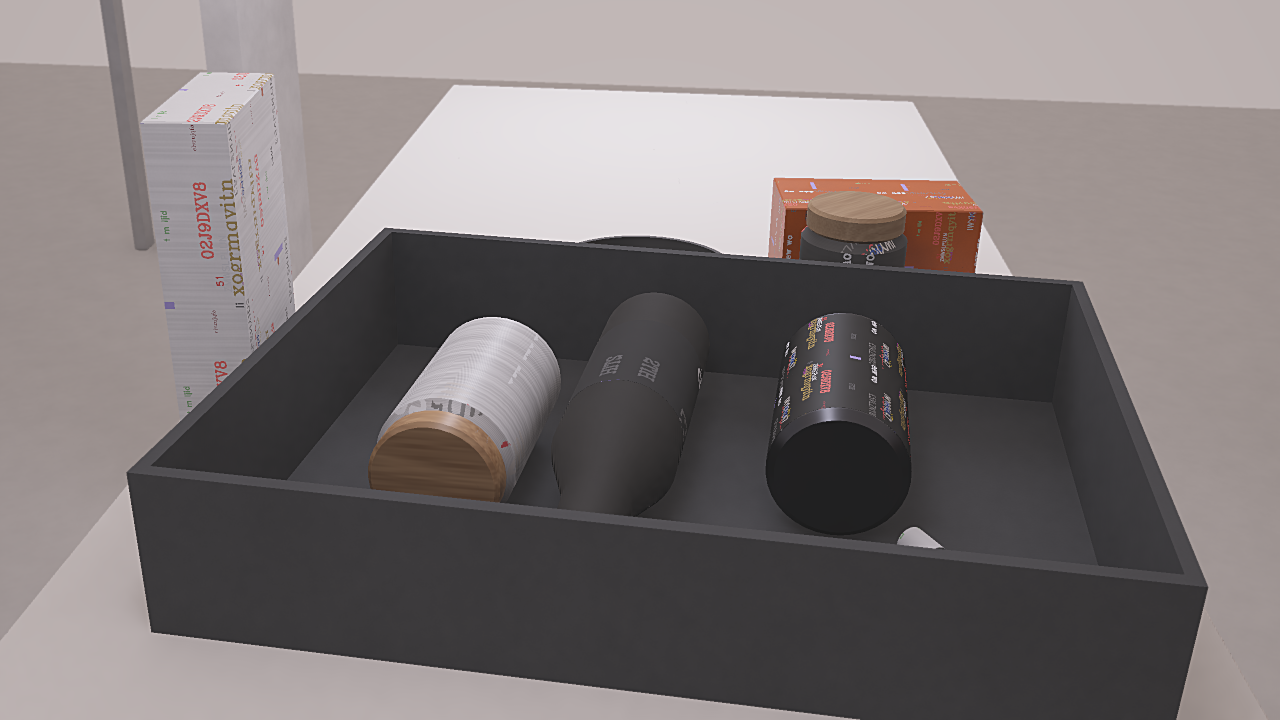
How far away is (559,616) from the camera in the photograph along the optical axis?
504 millimetres

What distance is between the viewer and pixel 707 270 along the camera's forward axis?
750 mm

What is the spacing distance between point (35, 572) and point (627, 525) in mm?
1824

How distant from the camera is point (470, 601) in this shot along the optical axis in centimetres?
50.7

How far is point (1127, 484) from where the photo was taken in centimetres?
55.6

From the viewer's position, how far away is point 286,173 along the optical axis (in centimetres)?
195.6

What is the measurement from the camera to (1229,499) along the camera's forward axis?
7.629ft

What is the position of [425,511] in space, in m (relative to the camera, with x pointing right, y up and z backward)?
(-0.080, -0.057, -0.494)

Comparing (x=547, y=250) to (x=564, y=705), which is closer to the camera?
(x=564, y=705)

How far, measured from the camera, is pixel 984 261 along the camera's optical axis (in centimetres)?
97.1

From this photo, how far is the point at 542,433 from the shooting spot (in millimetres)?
700

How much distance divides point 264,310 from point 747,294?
10.57 inches

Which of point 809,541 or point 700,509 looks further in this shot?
point 700,509

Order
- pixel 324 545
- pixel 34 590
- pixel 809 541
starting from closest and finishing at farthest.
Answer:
pixel 809 541 < pixel 324 545 < pixel 34 590

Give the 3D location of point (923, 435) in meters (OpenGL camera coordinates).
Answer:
(0.153, -0.041, -0.709)

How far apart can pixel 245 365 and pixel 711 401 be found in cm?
26.2

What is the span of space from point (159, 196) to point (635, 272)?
27.4 centimetres
